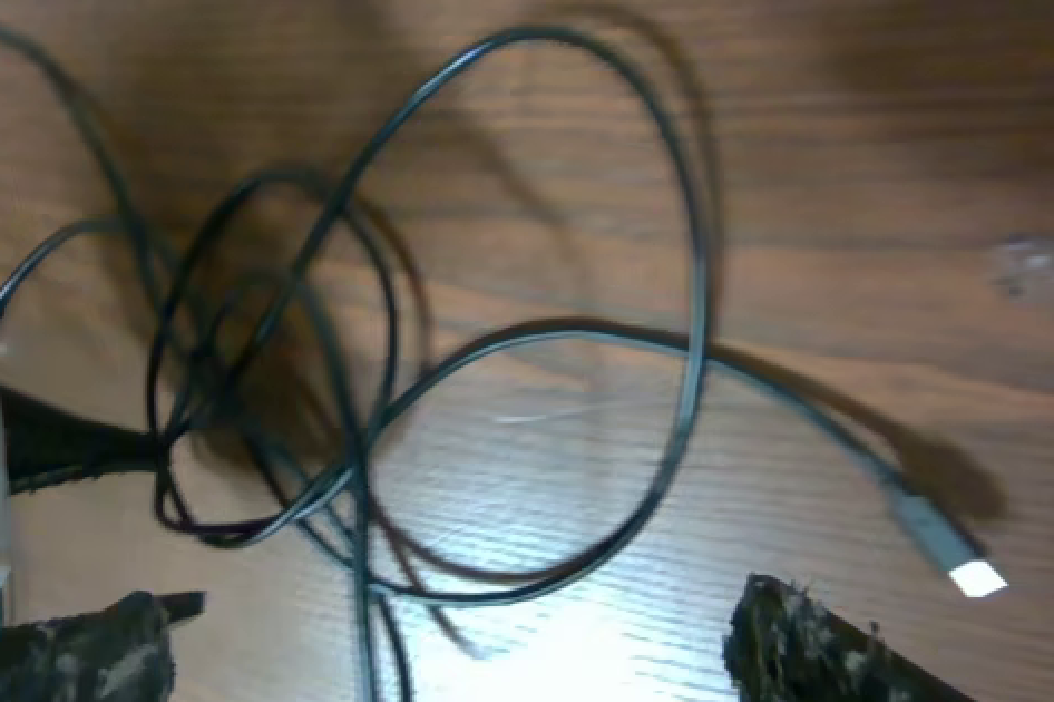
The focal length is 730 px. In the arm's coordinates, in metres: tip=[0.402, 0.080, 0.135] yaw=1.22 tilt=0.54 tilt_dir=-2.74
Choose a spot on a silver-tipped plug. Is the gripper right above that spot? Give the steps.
Silver-tipped plug: at (950, 556)
Going straight down, the gripper lands at: (607, 489)
Gap right in the image ≈ 0.091 m
Gap up in the image ≈ -0.012 m
Image right, in the arm's axes = (cos(yaw), sin(yaw)) = (cos(1.22), sin(1.22)) = (0.344, 0.939)
Image up, in the arm's axes = (-sin(yaw), cos(yaw)) = (-0.939, 0.344)
Move = gap right * image right + gap up * image up = 0.091 * (0.344, 0.939) + (-0.012) * (-0.939, 0.344) = (0.043, 0.081) m
Target = tip + move = (0.402, 0.080) + (0.043, 0.081) = (0.445, 0.161) m
Length of the move = sqrt(0.043^2 + 0.081^2) = 0.092 m
Lined up (within 0.02 m)? 0.092 >= 0.02, so no
